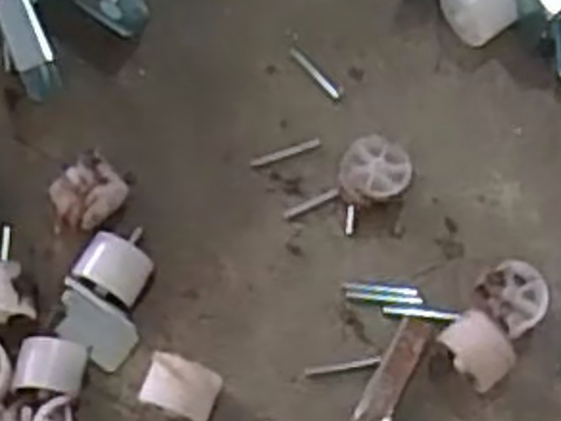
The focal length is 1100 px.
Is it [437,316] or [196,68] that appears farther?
[196,68]

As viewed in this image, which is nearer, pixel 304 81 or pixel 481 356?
pixel 481 356

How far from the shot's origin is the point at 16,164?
1.910 ft

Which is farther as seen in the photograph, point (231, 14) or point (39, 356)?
point (231, 14)

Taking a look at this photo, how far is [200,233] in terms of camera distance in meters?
0.57

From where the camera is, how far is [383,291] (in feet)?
1.84

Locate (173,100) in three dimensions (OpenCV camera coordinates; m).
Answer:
(-0.058, -0.059, 0.594)

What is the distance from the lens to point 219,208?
0.57 metres

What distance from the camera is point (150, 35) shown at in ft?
1.98

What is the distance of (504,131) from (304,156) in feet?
0.35

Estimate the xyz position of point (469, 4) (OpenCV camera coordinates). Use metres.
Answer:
(0.101, -0.109, 0.585)

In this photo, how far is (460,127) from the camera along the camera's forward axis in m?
0.59

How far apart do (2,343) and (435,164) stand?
240mm

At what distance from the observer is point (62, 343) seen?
0.55 m

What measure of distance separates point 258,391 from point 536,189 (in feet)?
0.59

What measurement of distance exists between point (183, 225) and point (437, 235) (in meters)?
0.13

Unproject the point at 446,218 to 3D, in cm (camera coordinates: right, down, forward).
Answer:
(8.6, 0.4, 57.4)

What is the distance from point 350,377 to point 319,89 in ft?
0.52

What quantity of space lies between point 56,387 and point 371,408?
15.2 cm

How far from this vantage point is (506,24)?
58.5cm

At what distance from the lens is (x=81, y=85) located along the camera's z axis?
0.60 meters
